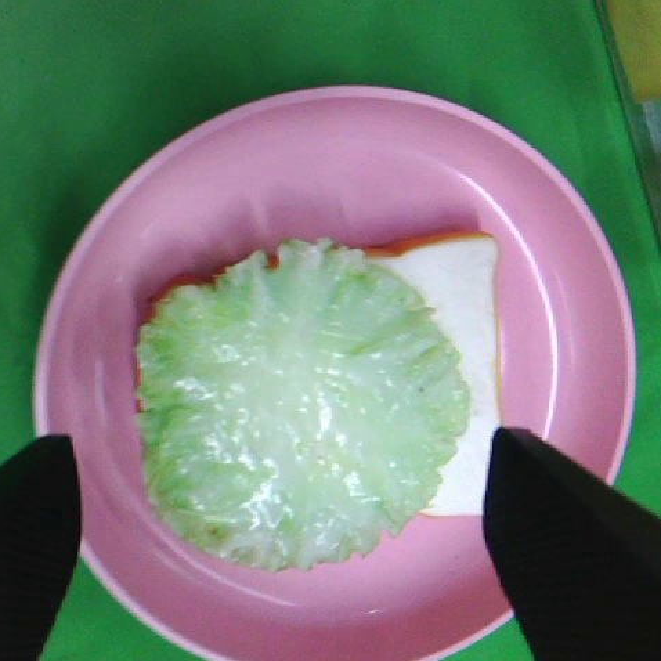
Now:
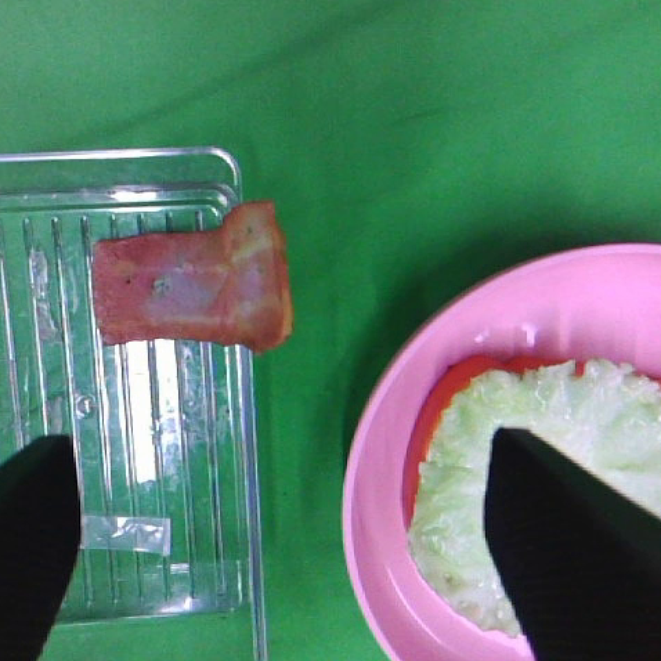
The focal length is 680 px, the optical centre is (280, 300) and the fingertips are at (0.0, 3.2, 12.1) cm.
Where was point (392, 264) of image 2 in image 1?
[41, 197]
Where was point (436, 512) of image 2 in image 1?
[170, 463]
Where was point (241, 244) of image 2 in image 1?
out of view
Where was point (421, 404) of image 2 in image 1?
[131, 350]
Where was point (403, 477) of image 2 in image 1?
[137, 436]
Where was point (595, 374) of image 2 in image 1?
[290, 258]
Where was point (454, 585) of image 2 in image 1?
[221, 536]
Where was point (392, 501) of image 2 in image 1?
[134, 465]
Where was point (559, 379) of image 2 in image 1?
[254, 275]
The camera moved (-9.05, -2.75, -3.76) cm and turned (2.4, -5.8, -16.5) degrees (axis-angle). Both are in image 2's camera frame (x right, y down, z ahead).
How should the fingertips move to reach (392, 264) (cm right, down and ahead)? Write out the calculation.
Same point in image 1: (41, 197)
Lens distortion: small
Corrected for the turn = (41, 197) rotated by (-2.4, 5.8, 16.5) degrees = (150, 176)
Shift in x = 150 − 392 = -242 px
Pixels from centre = 150 − 280 = -130 px
Depth = (focal length × move right − pixels from centre × move ahead) ÷ shift = (680 × (-9.05) − (-130) × (-3.76)) ÷ (-242) = (-6154 − 488.8) ÷ (-242) = -6642.8 ÷ (-242) = 27.4 cm
Right of the camera = (x − centre x) × depth ÷ focal length = (392 − 280) × 27.4 ÷ 680 = 4.5 cm
Down from the camera = (y − centre y) × depth ÷ focal length = (264 − 300) × 27.4 ÷ 680 = -1.5 cm
Offset = (right, down, depth) − fingertips = (4.5, -1.5, 27.4) − (0.0, 3.2, 12.1) = (4.5, -4.7, 15.3) cm
Between the fingers? no
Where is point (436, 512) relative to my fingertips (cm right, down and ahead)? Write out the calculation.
Same point in image 1: (170, 463)
Lens distortion: small
Corrected for the turn = (170, 463) rotated by (-2.4, 5.8, 16.5) degrees = (193, 462)
Shift in x = 193 − 436 = -243 px
Pixels from centre = 193 − 280 = -87 px
Depth = (focal length × move right − pixels from centre × move ahead) ÷ shift = (680 × (-9.05) − (-87) × (-3.76)) ÷ (-243) = (-6154 − 327.12) ÷ (-243) = -6481.12 ÷ (-243) = 26.7 cm
Right of the camera = (x − centre x) × depth ÷ focal length = (436 − 280) × 26.7 ÷ 680 = 6.1 cm
Down from the camera = (y − centre y) × depth ÷ focal length = (512 − 300) × 26.7 ÷ 680 = 8.3 cm
Offset = (right, down, depth) − fingertips = (6.1, 8.3, 26.7) − (0.0, 3.2, 12.1) = (6.1, 5.1, 14.6) cm
Between the fingers? no
